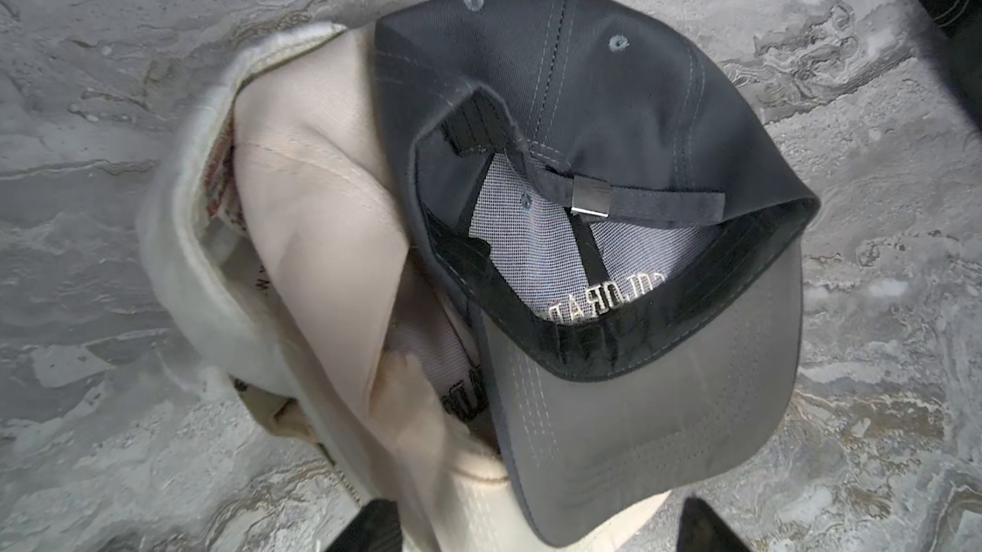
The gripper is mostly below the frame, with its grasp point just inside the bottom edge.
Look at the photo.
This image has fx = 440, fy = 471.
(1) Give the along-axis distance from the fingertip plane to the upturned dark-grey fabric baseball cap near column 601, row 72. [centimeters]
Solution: 15.6 centimeters
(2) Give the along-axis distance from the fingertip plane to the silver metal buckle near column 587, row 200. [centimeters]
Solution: 16.1 centimeters
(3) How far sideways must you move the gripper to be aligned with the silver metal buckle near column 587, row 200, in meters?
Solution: right 0.025 meters
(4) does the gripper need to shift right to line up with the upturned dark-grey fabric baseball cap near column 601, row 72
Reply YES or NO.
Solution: YES
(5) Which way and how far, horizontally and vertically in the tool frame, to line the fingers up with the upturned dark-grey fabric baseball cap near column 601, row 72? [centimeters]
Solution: right 2.8 centimeters and up 7.5 centimeters
